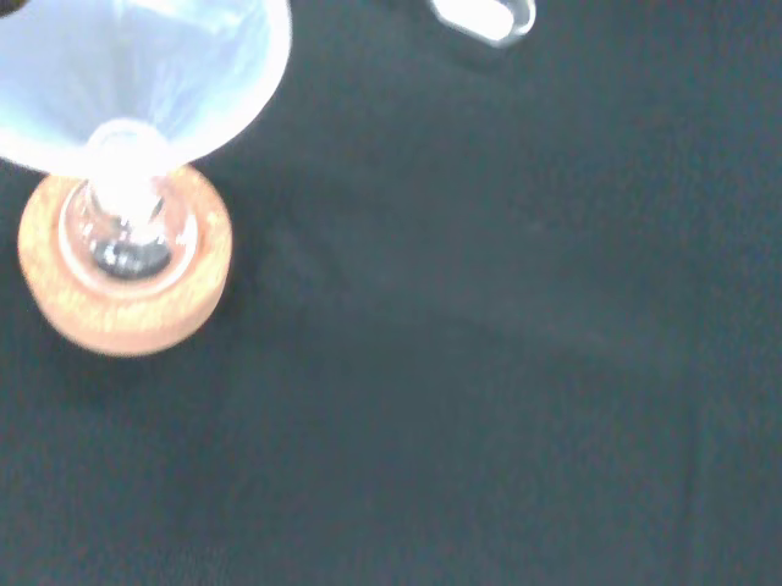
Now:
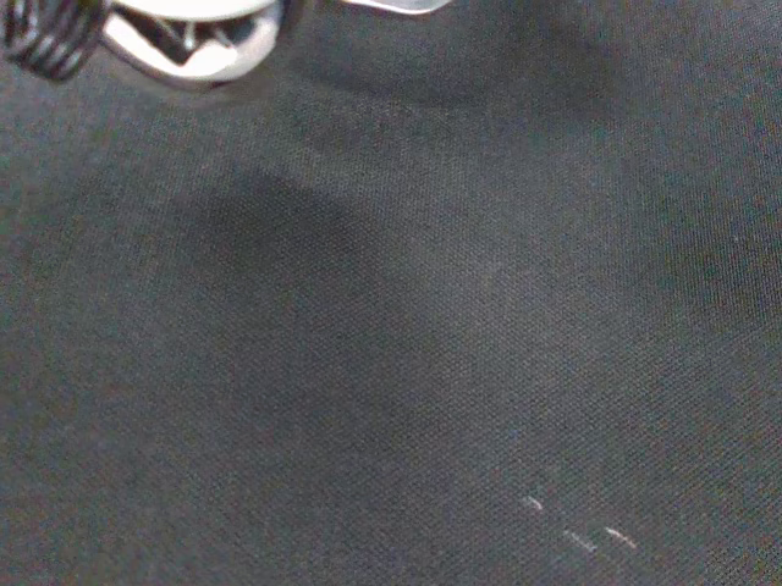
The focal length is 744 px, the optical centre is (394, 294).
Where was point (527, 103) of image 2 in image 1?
[535, 84]
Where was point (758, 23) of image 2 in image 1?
[626, 70]
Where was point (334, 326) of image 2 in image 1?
[462, 146]
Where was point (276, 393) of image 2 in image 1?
[444, 162]
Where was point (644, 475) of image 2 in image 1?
[552, 209]
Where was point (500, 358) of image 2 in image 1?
[513, 166]
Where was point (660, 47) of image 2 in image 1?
[587, 72]
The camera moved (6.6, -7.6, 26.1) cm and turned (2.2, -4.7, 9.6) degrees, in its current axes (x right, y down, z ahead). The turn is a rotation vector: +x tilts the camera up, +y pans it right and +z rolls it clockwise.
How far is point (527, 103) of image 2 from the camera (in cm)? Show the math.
Same point in image 1: (535, 84)
Lens distortion: small
With the camera's turn undone = (535, 84) rotated by (-2.2, 4.7, -9.6) degrees = (562, 85)
Parallax in x = 562 - 527 = 35 px
Pixels from centre = 562 - 394 = 168 px
Depth = (focal length * move right - pixels from centre * move ahead) / parallax = (744 * 6.6 - 168 * 26.1) / 35 = (4910.4 - 4384.8) / 35 = 525.6 / 35 = 15.0 cm
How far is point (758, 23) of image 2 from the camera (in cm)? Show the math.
Same point in image 1: (626, 70)
Lens distortion: small
With the camera's turn undone = (626, 70) rotated by (-2.2, 4.7, -9.6) degrees = (652, 54)
Parallax in x = 652 - 758 = -106 px
Pixels from centre = 652 - 394 = 258 px
Depth = (focal length * move right - pixels from centre * move ahead) / parallax = (744 * 6.6 - 258 * 26.1) / (-106) = (4910.4 - 6733.8) / (-106) = -1823.4 / (-106) = 17.2 cm
